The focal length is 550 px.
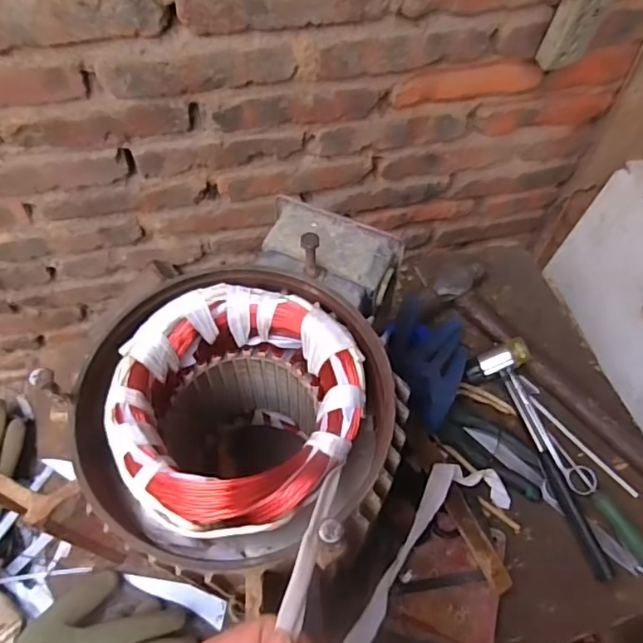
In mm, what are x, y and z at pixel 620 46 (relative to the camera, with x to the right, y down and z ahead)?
(415, -382, 762)

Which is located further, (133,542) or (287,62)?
(287,62)

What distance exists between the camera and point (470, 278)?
71.2 centimetres

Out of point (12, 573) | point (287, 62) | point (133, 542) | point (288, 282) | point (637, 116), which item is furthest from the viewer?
point (637, 116)

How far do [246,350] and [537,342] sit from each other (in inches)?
16.58

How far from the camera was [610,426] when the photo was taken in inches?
24.61

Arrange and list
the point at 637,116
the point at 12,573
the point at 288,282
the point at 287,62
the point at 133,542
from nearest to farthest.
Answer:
the point at 133,542 → the point at 288,282 → the point at 12,573 → the point at 287,62 → the point at 637,116

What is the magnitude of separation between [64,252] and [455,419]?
2.062 feet

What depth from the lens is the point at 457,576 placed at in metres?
0.576

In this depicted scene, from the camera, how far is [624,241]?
2.375 feet

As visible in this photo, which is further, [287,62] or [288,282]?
[287,62]

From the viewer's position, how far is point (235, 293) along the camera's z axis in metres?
0.417

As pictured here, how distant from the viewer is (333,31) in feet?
2.106

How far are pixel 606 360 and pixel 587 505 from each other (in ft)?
0.883

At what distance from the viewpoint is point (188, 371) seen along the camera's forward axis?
450 mm

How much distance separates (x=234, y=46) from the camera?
0.623 m

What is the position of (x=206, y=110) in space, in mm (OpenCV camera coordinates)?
(-145, -266, 695)

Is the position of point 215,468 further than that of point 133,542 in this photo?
Yes

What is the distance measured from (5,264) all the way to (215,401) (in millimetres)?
536

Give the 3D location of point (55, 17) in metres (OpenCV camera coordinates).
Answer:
(-0.267, -0.304, 0.551)

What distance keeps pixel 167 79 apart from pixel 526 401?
56.3 cm

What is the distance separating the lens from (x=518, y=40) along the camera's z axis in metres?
0.710

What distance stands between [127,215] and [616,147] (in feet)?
2.524
